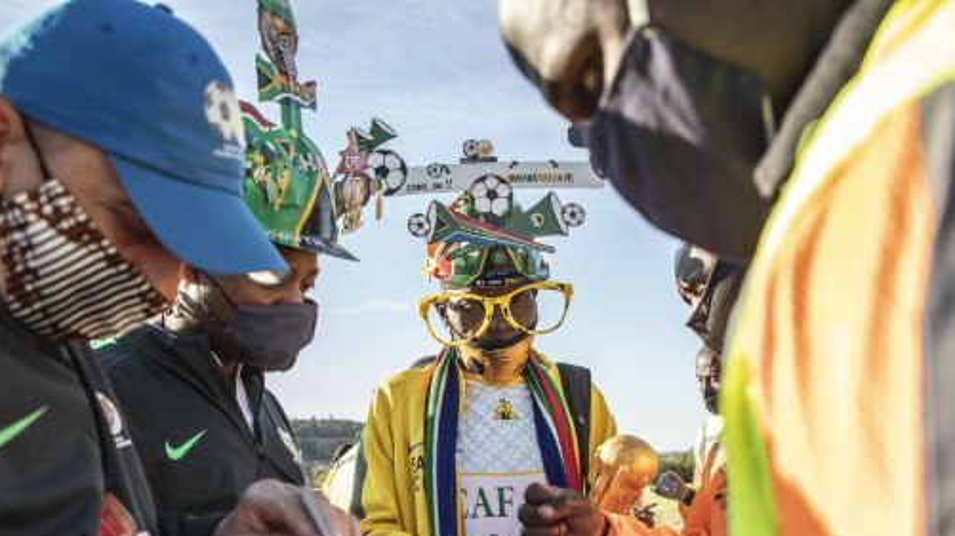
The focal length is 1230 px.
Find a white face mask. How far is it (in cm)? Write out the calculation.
Position in the image: (67, 269)
Endpoints: (2, 201), (124, 332)
Apparent span = √((124 − 2)² + (332 − 201)²) = 179 px
Actual span ≈ 13.7 cm
Distance = focal length × actual span / apparent span = 1230 × 13.7 / 179 = 94.1 cm
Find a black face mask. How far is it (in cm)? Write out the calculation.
Position in the image: (683, 142)
Endpoints: (633, 31), (744, 260)
Apparent span = √((744 − 633)² + (260 − 31)²) = 254 px
Actual span ≈ 15.5 cm
Distance = focal length × actual span / apparent span = 1230 × 15.5 / 254 = 75.1 cm
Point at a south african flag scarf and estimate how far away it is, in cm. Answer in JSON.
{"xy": [450, 510], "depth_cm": 177.3}
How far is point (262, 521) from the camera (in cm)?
111.6
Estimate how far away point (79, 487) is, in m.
0.936
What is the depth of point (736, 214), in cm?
75.2
